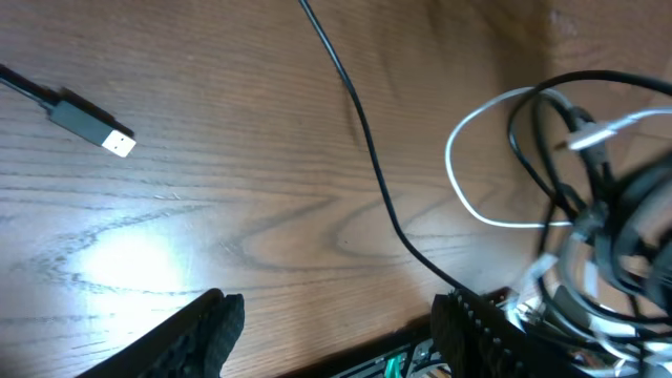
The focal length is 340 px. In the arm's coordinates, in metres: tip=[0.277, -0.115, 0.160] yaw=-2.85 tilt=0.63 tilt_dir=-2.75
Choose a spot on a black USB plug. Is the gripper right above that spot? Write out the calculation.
Black USB plug: pixel (96, 125)
Where the gripper would land: (182, 157)
Offset right in the picture ≈ -0.043 m
Offset up in the picture ≈ 0.027 m
Picture right, in the arm's axes = (cos(yaw), sin(yaw)) = (cos(-2.85), sin(-2.85)) = (-0.958, -0.287)
Picture up, in the arm's axes = (-sin(yaw), cos(yaw)) = (0.287, -0.958)
Move = offset right * picture right + offset up * picture up = -0.043 * (-0.958, -0.287) + 0.027 * (0.287, -0.958) = (0.049, -0.014) m
Goal = tip + move = (0.277, -0.115) + (0.049, -0.014) = (0.326, -0.129) m
Distance to move = sqrt(0.049^2 + (-0.014)^2) = 0.051 m
Lined up (within 0.02 m)? 0.051 >= 0.02, so no
